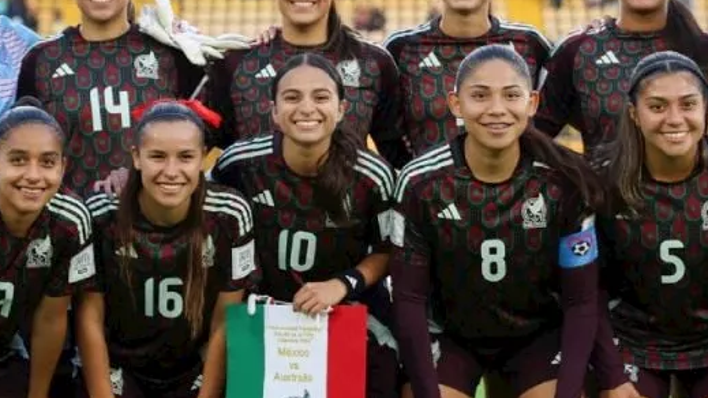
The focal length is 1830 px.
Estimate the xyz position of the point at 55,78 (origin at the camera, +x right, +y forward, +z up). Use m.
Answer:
(-0.96, 5.87, 0.39)

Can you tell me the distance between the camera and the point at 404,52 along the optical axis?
601cm

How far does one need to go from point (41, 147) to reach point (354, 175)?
928 mm

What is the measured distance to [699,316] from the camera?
17.8 ft

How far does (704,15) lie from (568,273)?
99.8 ft

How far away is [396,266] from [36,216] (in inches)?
41.4

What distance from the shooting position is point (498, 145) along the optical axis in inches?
208

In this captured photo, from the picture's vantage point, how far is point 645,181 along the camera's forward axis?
543 centimetres

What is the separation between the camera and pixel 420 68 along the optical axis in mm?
5936

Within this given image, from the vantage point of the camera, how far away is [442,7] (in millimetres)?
5935

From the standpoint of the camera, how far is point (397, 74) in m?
5.97

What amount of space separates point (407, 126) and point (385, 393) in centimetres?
96

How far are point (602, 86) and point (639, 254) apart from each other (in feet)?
2.26

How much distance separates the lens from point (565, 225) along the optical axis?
532 centimetres

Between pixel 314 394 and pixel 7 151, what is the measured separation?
1.13m

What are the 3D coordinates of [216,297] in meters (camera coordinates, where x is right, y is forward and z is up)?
(-0.41, 5.40, -0.29)

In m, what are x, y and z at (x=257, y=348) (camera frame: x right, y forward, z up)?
(-0.28, 5.37, -0.44)

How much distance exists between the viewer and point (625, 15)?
5852mm
